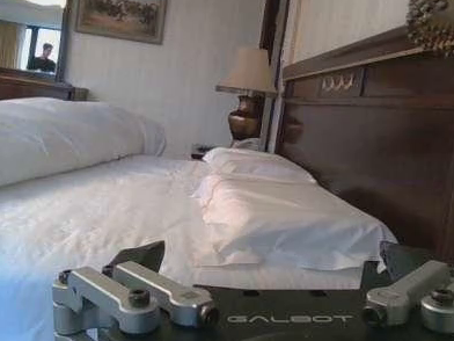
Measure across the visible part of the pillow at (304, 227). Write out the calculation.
Physical span: about 48.8 cm
Edges: (204, 219), (391, 234)
Span in pixels = sqrt((391 - 204)^2 + (234 - 219)^2) = 188 px
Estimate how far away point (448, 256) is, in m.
0.894
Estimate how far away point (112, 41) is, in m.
4.209
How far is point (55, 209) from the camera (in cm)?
118.8
